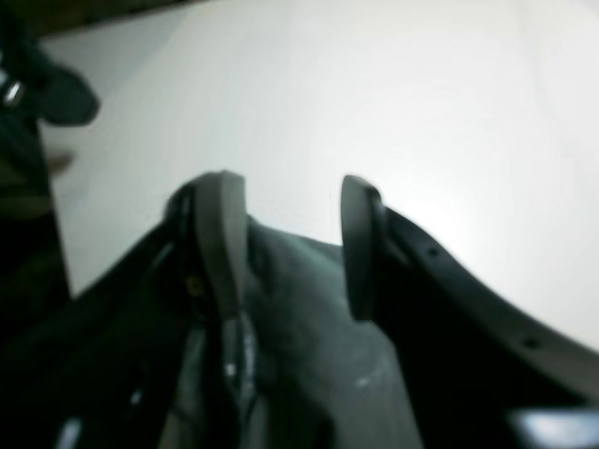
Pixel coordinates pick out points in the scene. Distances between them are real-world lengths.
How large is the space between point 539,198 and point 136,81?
0.384 metres

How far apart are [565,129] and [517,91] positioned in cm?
5.8

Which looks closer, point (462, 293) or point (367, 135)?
point (462, 293)

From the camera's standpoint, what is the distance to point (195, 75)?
1.134ft

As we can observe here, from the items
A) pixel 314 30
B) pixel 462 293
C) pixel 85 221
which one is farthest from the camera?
pixel 314 30

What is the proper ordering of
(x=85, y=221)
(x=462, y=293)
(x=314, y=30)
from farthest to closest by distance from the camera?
(x=314, y=30) > (x=85, y=221) > (x=462, y=293)

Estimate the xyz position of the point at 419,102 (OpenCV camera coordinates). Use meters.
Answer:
(0.117, -0.119, 0.340)

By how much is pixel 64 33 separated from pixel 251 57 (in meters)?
0.209

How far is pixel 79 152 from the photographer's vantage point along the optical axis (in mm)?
296

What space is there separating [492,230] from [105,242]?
30.0 cm

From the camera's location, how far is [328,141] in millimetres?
313

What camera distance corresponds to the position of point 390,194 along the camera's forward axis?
11.41 inches

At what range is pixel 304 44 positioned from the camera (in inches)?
14.70

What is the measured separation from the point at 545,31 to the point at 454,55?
4.97 inches

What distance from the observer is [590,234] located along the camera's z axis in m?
0.279

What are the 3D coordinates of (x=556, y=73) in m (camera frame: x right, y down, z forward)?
(0.270, -0.159, 0.367)

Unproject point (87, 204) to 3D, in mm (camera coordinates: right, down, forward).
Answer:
(-170, -16, 273)

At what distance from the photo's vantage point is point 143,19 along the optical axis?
38.4 centimetres

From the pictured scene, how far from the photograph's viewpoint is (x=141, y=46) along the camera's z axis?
1.192ft

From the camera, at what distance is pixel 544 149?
31.9 cm

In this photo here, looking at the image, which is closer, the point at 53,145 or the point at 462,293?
the point at 462,293

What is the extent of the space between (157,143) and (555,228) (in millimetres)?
340

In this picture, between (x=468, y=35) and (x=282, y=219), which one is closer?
(x=282, y=219)
